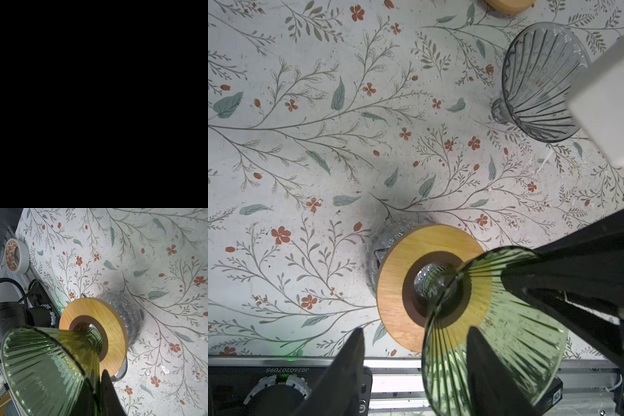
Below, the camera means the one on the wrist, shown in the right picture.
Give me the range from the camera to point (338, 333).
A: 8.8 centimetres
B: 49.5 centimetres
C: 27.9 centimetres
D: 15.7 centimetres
C: 27.9 centimetres
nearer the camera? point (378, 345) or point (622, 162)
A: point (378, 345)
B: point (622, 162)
B: point (622, 162)
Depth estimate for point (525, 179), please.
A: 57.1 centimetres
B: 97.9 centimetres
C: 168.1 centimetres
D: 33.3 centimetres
D: 33.3 centimetres
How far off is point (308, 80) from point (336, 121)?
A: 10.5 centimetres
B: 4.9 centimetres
B: 4.9 centimetres
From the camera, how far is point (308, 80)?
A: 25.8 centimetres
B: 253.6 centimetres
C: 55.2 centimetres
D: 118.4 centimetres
A: 25.8 centimetres
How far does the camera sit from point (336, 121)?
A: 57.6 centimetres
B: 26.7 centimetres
B: 26.7 centimetres
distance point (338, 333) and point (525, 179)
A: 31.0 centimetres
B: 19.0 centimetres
A: 31.0 centimetres
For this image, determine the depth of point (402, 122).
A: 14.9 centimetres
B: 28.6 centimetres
B: 28.6 centimetres
